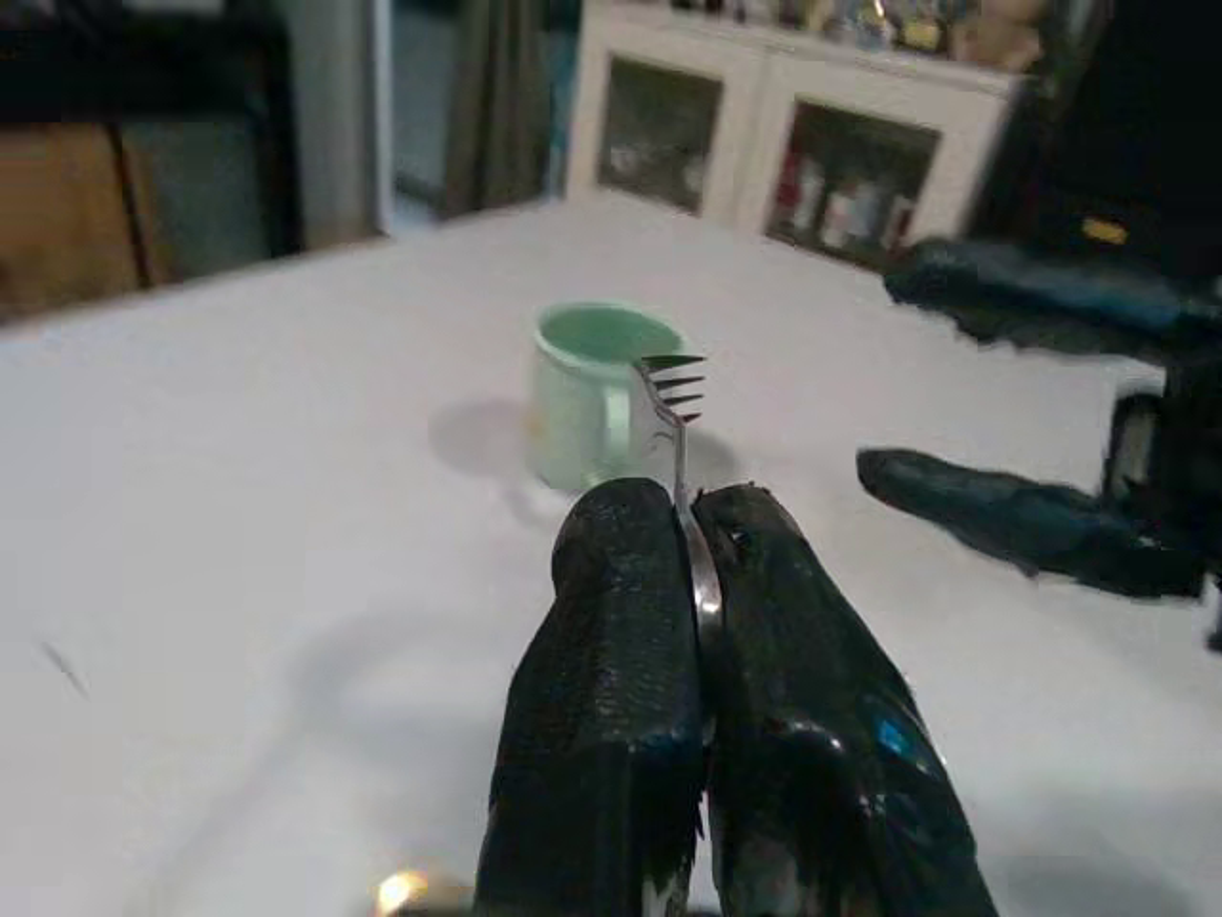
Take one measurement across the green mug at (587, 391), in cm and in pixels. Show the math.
Real size: about 10.4 cm
Endpoints: (551, 484), (621, 306)
Size in the image = sqrt((621 - 551)^2 + (484 - 306)^2) = 191 px
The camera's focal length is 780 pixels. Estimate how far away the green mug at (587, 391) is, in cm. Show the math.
Distance from the camera = focal length * real size / size in the image = 780 * 10.4 / 191 = 42.5 cm
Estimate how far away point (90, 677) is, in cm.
28.7
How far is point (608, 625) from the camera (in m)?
0.065
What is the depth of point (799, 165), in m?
1.216
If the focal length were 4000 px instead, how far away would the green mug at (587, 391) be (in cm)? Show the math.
Distance from the camera = focal length * real size / size in the image = 4000 * 10.4 / 191 = 217.8 cm
